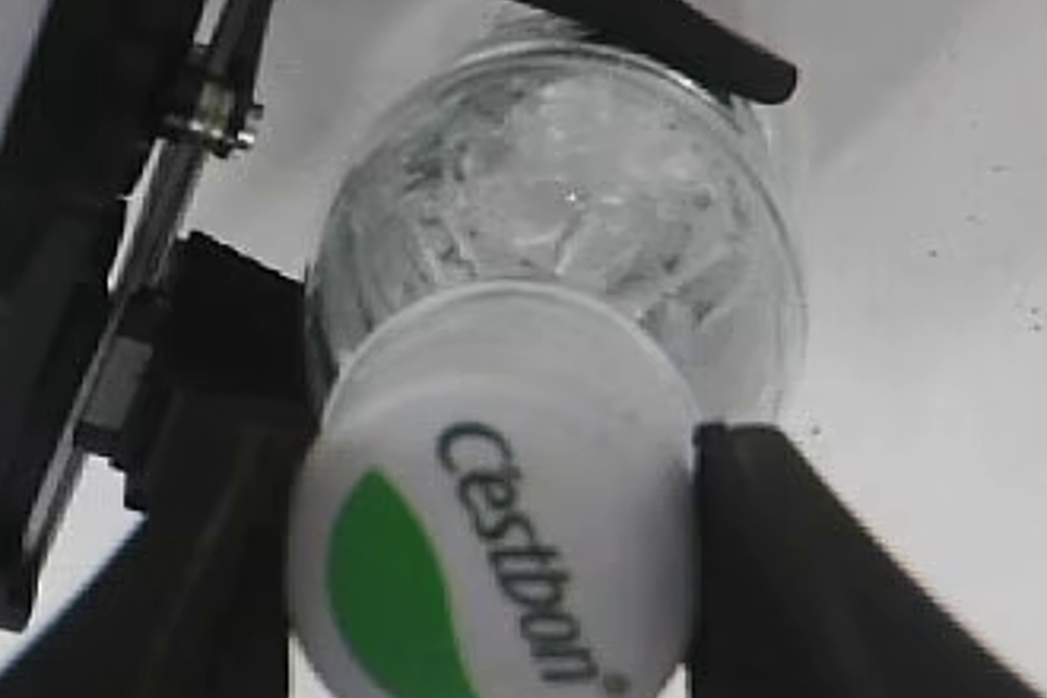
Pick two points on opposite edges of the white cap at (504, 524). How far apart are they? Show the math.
True span ~ 2.9 cm
Edges: (293, 521), (693, 528)
Span in pixels = sqrt((693 - 293)**2 + (528 - 521)**2) = 400 px
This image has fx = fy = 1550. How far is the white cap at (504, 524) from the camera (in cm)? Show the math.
Distance = focal length * true span / span in pixels = 1550 * 2.9 / 400 = 11.2 cm
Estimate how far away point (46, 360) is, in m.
0.176
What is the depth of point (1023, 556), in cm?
28.6
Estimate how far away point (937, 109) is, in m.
0.271
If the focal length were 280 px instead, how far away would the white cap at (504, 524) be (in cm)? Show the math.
Distance = focal length * true span / span in pixels = 280 * 2.9 / 400 = 2.0 cm
